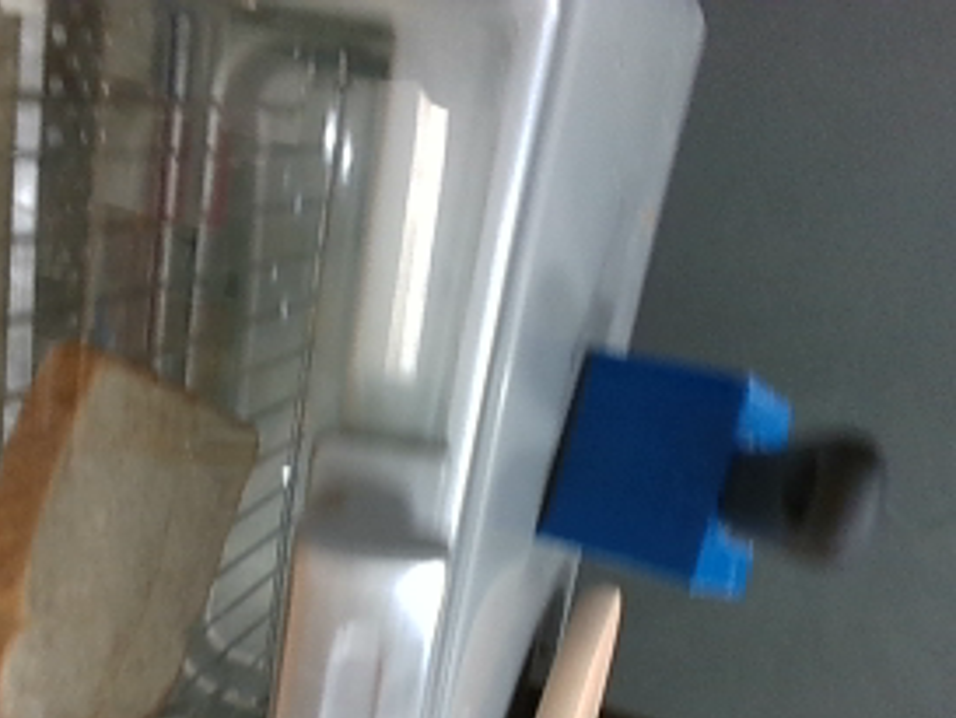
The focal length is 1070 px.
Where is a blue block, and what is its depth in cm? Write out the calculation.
Position in the image: (653, 432)
Edges: (638, 565), (694, 370)
Span in the image = √((694 - 638)² + (565 - 370)²) = 203 px
Actual span ≈ 4.7 cm
Distance from the camera = focal length × actual span / span in the image = 1070 × 4.7 / 203 = 24.8 cm
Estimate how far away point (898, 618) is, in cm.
48.4
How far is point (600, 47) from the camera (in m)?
0.19
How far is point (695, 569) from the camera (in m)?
0.24
